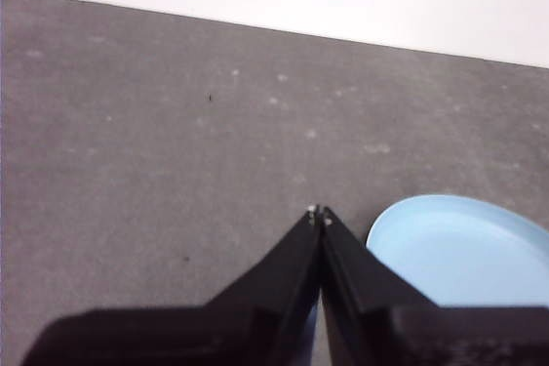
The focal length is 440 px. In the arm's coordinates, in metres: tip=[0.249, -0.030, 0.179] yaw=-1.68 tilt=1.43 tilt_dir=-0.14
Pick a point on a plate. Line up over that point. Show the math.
Plate: pixel (489, 259)
Going straight down, the gripper lands: below the image
Gap right in the image ≈ 0.179 m
Gap up in the image ≈ 0.179 m
Image right, in the arm's axes = (cos(yaw), sin(yaw)) = (cos(-1.68), sin(-1.68)) = (-0.109, -0.994)
Image up, in the arm's axes = (-sin(yaw), cos(yaw)) = (0.994, -0.109)
Move = gap right * image right + gap up * image up = 0.179 * (-0.109, -0.994) + 0.179 * (0.994, -0.109) = (0.158, -0.197) m
Target = tip + move = (0.249, -0.030) + (0.158, -0.197) = (0.407, -0.227) m
Length of the move = sqrt(0.158^2 + (-0.197)^2) = 0.253 m
Lined up to begin with (within 0.02 m)? 0.253 >= 0.02, so no
